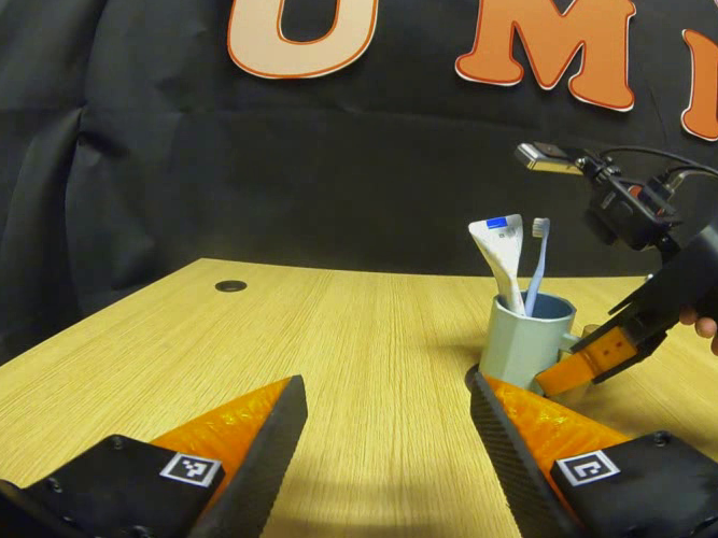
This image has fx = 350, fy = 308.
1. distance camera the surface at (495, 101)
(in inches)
18.2
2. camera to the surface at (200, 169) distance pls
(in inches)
21.3
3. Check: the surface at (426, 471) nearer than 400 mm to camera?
yep
